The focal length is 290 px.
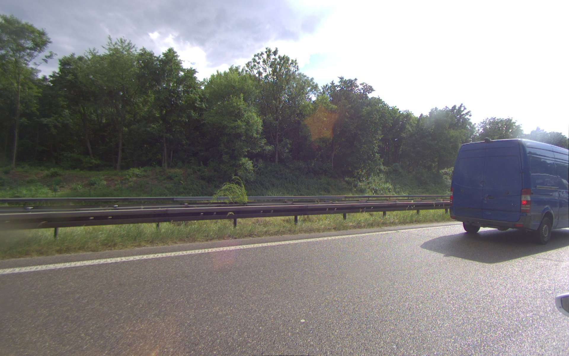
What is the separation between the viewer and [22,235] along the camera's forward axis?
5.82m

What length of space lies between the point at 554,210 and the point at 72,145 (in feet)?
200

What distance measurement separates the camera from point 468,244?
7111 mm

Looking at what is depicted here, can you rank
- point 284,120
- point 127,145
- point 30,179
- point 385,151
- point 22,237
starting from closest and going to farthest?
point 22,237, point 30,179, point 127,145, point 284,120, point 385,151

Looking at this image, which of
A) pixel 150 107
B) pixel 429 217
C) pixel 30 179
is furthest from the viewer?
pixel 150 107

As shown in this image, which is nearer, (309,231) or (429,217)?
(309,231)

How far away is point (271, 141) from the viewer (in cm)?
4569

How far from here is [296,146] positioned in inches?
1972

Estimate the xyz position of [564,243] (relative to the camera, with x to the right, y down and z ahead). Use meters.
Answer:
(7.07, 1.54, 7.44)

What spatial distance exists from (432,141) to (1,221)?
62.2 m

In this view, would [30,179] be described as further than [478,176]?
Yes

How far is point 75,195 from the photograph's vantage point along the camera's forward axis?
23.8 m

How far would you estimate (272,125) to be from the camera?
1762 inches

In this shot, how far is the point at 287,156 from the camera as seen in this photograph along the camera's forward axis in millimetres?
44755

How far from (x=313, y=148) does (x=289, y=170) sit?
578 cm

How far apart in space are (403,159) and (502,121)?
971 inches

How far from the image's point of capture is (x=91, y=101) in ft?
133

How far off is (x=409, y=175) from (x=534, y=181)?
48.0 m

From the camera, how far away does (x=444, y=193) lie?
805 centimetres

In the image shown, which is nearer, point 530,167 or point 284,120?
point 530,167

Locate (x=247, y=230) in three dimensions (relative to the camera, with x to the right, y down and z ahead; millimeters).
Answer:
(-999, 1241, 7541)

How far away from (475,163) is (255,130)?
2909 centimetres

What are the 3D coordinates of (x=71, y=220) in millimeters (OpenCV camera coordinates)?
(-4436, 797, 6022)
